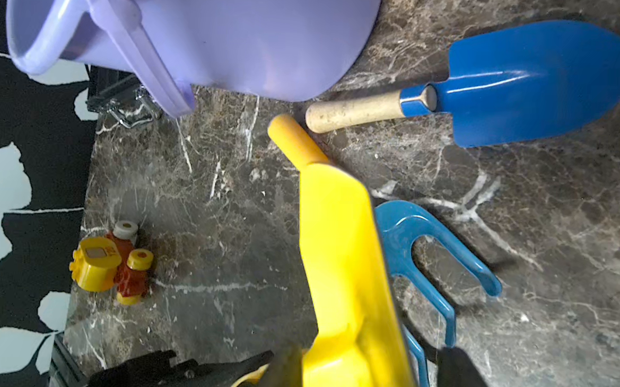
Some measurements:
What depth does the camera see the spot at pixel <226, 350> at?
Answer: ~0.377 meters
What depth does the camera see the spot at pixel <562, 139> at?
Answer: ~0.168 meters
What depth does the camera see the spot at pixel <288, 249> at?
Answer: ~0.319 meters
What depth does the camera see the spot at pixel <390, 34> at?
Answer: ~0.249 meters
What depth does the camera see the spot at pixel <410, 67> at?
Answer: ~0.237 meters
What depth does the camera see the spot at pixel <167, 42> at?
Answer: ~0.186 meters
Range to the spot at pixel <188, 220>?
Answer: ~0.446 meters
